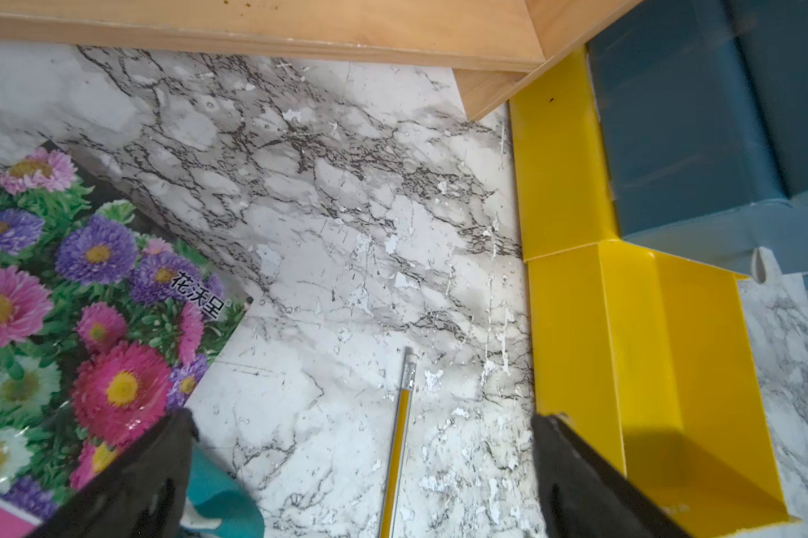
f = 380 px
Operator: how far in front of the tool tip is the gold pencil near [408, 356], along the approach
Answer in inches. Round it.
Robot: roughly 4 inches
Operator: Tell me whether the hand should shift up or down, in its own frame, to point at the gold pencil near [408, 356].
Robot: down
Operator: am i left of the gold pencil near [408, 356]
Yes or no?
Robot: yes
